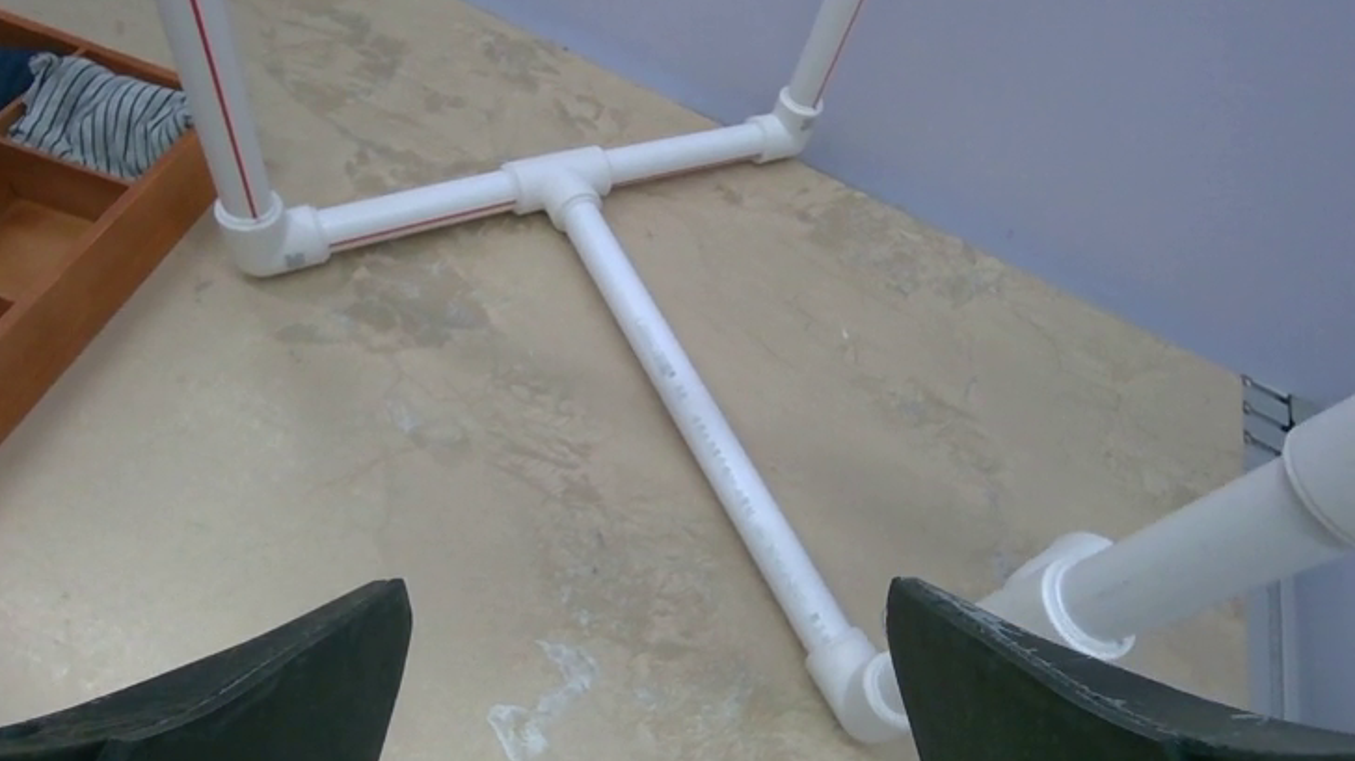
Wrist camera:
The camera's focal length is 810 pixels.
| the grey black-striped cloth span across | 80 millimetres |
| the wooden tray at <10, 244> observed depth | 436 millimetres |
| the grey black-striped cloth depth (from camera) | 441 millimetres |
